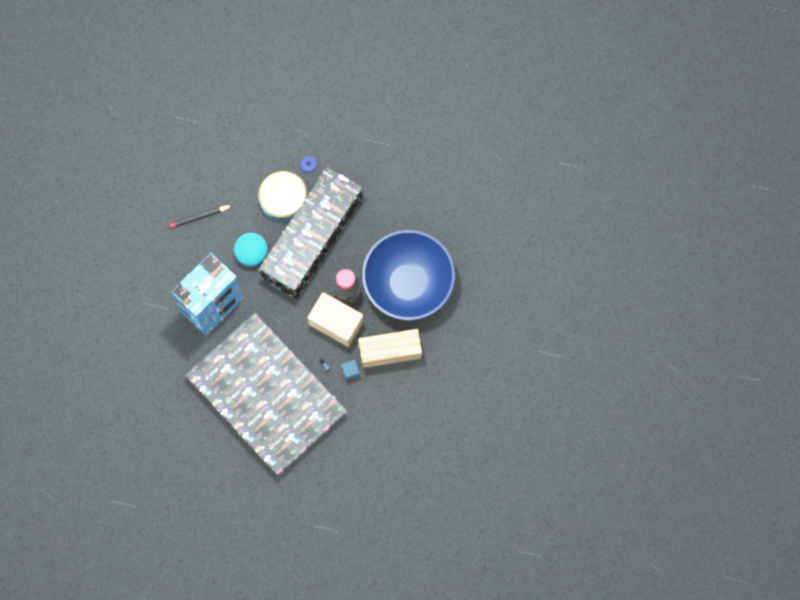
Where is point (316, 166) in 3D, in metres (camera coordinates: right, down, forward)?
(-0.149, -0.238, 2.889)

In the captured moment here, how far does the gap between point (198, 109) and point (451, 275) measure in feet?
1.821

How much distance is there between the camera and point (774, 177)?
2.897 meters

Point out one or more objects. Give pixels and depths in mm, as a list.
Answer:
- pencil (198, 216): 2859 mm
- cube (350, 369): 2782 mm

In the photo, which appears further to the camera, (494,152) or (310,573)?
(494,152)

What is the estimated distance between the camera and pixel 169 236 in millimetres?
2859

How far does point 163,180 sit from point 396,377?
1.792ft

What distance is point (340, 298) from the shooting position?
279.2 centimetres

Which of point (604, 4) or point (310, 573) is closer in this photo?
point (310, 573)

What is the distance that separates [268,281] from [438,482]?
0.458m

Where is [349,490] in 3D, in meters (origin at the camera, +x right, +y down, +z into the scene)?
(-0.086, 0.324, 2.760)

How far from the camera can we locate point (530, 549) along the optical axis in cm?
274.0

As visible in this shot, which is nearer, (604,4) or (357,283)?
(357,283)

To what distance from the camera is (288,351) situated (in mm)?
2787

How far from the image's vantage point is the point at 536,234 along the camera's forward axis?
2.868 m

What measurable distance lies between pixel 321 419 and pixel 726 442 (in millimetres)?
697

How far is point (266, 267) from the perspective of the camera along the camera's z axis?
277.6 centimetres

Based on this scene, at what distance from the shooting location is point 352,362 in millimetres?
2784
